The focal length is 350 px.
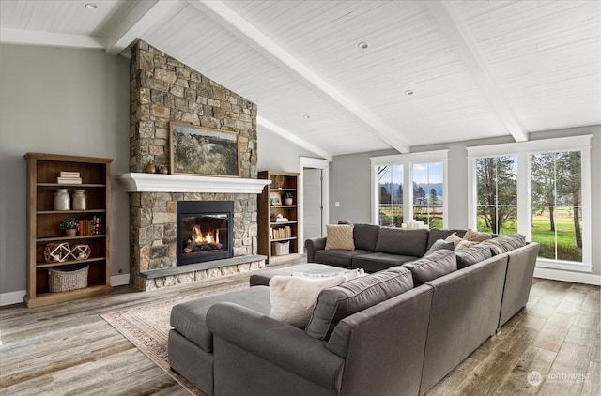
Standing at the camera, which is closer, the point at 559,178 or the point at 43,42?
the point at 43,42

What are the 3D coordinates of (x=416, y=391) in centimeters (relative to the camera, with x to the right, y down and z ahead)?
(70, 117, 211)

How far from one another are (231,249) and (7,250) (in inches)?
116

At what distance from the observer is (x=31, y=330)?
11.0ft

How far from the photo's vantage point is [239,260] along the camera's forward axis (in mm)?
5793

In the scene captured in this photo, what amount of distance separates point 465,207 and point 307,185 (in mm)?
3658

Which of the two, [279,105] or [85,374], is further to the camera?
[279,105]

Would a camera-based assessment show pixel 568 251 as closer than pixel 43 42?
No

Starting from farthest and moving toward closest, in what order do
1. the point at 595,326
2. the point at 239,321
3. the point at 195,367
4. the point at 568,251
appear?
the point at 568,251
the point at 595,326
the point at 195,367
the point at 239,321

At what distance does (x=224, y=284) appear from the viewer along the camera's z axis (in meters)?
5.04

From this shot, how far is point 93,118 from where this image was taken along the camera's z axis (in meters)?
4.87

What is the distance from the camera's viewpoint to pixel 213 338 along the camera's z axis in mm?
2191

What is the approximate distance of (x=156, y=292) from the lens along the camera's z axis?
4.68m

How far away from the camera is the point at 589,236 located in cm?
518

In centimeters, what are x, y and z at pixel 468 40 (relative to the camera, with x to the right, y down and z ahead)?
(174, -164, 365)

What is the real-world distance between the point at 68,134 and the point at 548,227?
720 centimetres

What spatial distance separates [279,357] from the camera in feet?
5.48

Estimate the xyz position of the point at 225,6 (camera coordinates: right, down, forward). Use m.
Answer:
(-0.84, -2.16, 3.95)

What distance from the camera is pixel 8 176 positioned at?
4.19m

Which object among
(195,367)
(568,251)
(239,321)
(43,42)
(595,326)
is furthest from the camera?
(568,251)

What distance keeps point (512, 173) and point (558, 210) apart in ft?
2.89

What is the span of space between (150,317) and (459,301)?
3.01 meters

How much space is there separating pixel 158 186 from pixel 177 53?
6.44 ft
